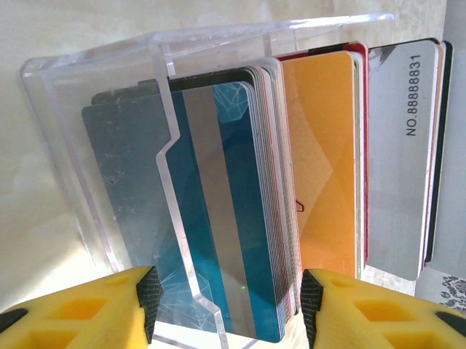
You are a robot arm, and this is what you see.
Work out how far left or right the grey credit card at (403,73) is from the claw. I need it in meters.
Right: 0.061 meters
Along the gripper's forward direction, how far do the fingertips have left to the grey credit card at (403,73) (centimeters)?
3.8 centimeters
